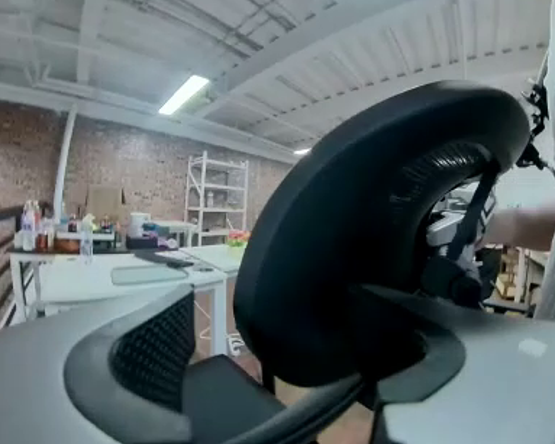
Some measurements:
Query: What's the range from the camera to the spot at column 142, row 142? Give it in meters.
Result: 3.037m
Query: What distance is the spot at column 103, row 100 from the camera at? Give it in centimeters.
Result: 236.4cm
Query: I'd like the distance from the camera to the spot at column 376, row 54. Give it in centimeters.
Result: 200.4cm
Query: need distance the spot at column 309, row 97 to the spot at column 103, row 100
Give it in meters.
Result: 3.263m
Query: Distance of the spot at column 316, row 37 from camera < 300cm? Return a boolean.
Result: true
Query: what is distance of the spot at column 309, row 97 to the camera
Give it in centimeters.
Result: 321.1cm
